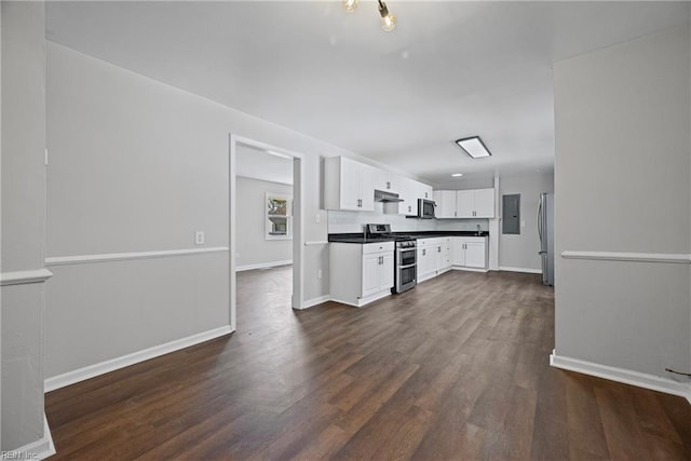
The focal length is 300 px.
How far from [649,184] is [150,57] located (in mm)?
3594

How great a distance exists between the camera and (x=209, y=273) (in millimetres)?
2955

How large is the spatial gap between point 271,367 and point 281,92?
7.77 feet

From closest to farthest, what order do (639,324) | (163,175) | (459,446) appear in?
1. (459,446)
2. (639,324)
3. (163,175)

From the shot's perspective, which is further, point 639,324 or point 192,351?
point 192,351

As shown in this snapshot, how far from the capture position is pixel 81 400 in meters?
1.94

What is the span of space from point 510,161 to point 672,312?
4050mm

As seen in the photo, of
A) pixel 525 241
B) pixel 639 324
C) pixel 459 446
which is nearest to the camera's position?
pixel 459 446

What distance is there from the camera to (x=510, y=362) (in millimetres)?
2445

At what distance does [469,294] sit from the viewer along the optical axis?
15.8ft

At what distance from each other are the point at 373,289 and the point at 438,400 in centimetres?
238

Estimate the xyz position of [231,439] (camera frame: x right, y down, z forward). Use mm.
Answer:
(-593, 1091, 1567)

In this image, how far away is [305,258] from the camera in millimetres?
4027

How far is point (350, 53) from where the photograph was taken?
213 centimetres

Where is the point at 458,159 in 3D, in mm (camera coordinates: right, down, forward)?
(2017, -1274, 5379)

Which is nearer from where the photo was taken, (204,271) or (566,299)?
(566,299)

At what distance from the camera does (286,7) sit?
169 cm

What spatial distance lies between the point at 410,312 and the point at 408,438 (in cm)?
232

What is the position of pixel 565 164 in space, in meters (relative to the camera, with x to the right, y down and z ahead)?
(1.67, -0.50, 2.29)

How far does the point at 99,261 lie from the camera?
226 cm

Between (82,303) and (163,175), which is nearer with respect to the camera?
(82,303)

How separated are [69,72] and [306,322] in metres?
2.94

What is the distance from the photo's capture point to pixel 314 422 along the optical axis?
1695 millimetres
